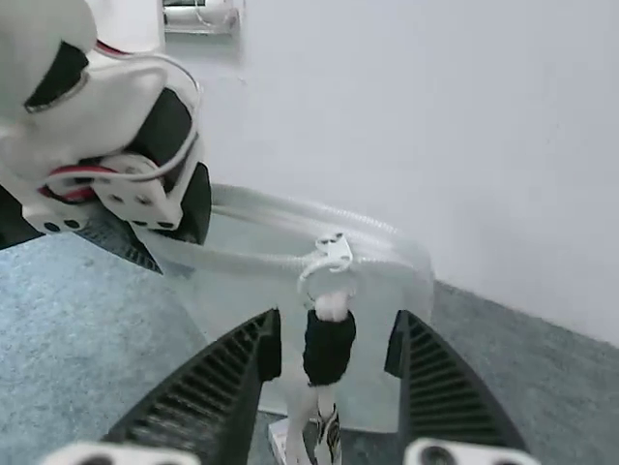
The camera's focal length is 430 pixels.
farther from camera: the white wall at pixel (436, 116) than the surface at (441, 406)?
yes

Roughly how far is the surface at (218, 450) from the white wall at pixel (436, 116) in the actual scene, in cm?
40.7 cm

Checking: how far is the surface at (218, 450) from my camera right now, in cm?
7.9 cm

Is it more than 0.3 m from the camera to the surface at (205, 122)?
yes

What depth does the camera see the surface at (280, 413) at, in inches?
12.4 in

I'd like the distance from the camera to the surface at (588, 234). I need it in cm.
37.7 cm

